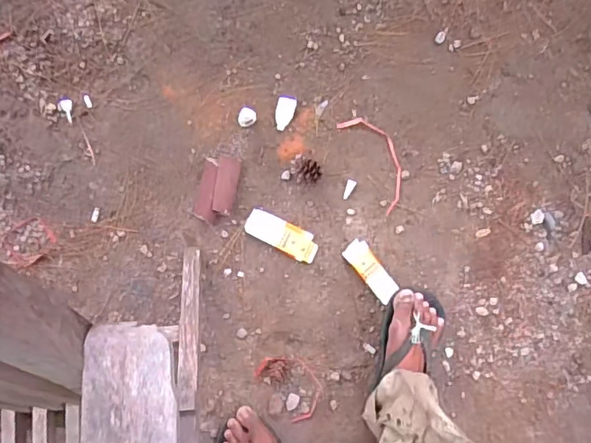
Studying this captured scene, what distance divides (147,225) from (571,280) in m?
0.804

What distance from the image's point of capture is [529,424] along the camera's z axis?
1.000 metres

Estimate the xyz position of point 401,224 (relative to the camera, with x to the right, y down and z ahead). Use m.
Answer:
(0.198, 0.006, 0.973)

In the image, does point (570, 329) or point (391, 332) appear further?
point (570, 329)

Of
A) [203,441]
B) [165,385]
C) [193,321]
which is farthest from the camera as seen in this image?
[203,441]

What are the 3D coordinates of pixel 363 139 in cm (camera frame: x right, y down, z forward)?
(12.7, -15.3, 97.0)

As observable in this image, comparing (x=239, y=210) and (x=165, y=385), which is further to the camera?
(x=239, y=210)

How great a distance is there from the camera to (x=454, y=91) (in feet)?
3.237

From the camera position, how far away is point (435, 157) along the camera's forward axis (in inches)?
38.61

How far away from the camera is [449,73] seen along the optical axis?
0.988 meters

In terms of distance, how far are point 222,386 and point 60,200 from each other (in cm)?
44.0

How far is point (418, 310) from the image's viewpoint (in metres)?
0.849

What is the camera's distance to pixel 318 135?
963 millimetres

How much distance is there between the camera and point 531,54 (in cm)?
100.0

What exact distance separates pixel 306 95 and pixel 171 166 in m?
0.279

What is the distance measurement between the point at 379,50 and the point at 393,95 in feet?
0.289

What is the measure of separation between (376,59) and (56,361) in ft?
2.709

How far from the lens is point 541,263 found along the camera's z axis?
1000 millimetres

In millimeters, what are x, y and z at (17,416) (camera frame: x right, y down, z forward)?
(-278, 195, 523)

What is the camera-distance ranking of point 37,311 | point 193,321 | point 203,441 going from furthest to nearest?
point 203,441, point 193,321, point 37,311

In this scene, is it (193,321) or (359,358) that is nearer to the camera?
(193,321)

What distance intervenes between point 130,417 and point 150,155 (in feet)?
2.198

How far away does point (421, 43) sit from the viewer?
0.990 meters
